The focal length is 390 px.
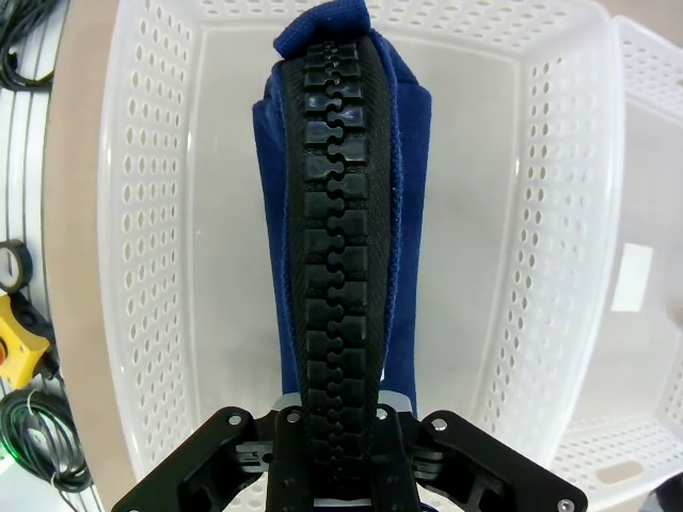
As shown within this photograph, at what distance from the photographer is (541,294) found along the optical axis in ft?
0.618

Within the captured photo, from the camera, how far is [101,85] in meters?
0.185

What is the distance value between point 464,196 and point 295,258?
0.534ft

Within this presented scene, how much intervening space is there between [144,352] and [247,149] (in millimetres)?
116

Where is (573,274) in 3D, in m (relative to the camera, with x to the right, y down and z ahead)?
(0.112, 0.005, 0.165)

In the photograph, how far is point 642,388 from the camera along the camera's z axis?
255mm

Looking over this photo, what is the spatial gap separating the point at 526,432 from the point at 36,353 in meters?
0.446

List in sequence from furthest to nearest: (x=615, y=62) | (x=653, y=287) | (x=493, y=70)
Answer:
(x=653, y=287), (x=493, y=70), (x=615, y=62)

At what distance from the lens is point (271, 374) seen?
0.744 feet

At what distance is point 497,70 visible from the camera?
19.6 centimetres

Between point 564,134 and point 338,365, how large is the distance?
0.553ft

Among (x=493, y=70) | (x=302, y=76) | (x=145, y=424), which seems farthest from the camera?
(x=493, y=70)

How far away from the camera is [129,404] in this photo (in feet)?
0.491

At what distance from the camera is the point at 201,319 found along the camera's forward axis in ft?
0.711

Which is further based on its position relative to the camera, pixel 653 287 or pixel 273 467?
pixel 653 287

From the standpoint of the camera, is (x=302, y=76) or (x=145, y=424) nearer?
(x=302, y=76)

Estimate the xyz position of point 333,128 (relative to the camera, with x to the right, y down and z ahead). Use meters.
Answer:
(-0.002, -0.025, 0.069)

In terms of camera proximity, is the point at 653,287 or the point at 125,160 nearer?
the point at 125,160

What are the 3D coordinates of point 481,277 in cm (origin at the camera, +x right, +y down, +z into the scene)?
(8.4, 0.8, 22.2)

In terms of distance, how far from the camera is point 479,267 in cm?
22.1

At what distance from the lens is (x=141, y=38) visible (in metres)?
0.126

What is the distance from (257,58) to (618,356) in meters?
0.326

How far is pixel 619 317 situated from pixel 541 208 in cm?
13.1
